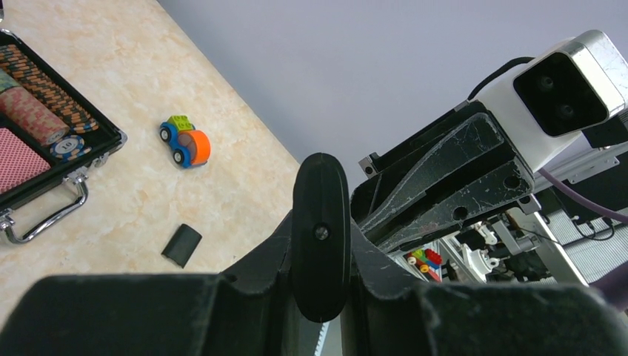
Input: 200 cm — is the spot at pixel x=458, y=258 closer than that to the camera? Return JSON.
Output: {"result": true}
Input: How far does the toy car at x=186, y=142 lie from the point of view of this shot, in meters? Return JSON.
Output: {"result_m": 0.568}
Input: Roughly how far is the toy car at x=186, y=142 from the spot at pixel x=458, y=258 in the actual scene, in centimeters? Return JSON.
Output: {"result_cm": 112.7}
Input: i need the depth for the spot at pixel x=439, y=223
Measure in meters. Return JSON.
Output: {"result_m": 0.190}
